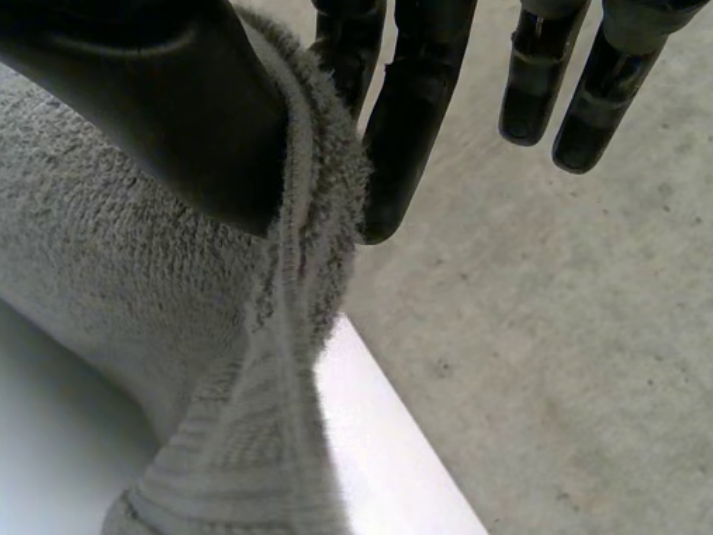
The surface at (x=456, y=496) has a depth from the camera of 67.5 centimeters.
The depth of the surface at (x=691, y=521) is 56.6 centimeters.
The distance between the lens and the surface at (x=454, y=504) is 65.8 centimeters.
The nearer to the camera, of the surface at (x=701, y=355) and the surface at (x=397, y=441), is the surface at (x=701, y=355).
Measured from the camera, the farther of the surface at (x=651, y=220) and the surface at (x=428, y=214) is the surface at (x=428, y=214).
